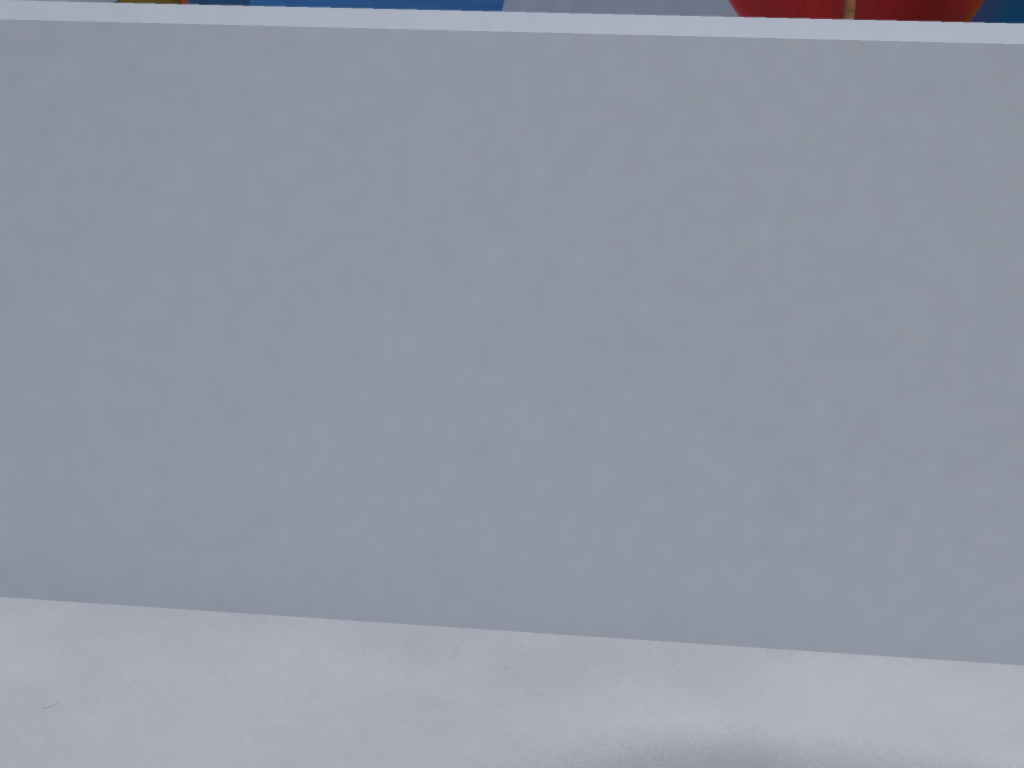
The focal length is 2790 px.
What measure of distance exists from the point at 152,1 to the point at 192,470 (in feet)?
0.776

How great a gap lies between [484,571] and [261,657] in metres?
0.046

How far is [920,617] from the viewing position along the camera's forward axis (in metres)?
0.525

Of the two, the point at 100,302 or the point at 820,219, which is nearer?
the point at 820,219

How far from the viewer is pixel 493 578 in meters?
0.540

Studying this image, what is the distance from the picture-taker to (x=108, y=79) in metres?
0.517

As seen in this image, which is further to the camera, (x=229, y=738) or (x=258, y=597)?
(x=258, y=597)

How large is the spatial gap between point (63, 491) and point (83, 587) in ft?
0.069

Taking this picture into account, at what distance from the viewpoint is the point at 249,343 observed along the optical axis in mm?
532

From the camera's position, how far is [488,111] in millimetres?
505

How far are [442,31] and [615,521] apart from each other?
0.099 meters

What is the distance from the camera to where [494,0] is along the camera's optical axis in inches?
28.65

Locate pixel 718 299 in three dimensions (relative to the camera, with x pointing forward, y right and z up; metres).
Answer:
(0.510, 0.038, 0.015)

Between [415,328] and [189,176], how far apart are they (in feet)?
0.167

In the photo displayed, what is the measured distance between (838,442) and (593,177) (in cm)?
6.7

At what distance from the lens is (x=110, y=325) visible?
0.536m

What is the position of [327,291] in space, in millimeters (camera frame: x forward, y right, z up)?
(525, -35, 17)

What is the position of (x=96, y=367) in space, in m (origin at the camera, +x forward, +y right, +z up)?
(0.540, -0.080, 0.003)

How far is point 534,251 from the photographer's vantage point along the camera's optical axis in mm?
513

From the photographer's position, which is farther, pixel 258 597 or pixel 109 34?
pixel 258 597

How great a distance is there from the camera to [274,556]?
0.548m
